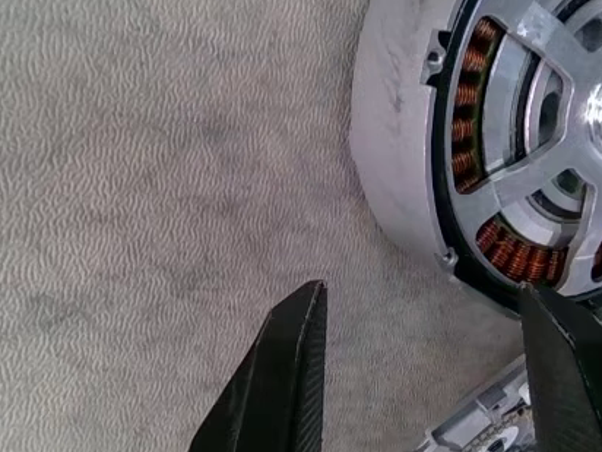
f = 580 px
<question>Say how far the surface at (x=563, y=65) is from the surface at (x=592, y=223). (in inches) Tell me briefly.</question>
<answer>Just about 1.5 inches.</answer>
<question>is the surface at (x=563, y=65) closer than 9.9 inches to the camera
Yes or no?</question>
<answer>yes</answer>
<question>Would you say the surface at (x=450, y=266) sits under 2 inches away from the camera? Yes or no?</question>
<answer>no</answer>
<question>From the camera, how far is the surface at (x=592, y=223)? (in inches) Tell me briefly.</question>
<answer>Somewhere near 4.7 inches.</answer>
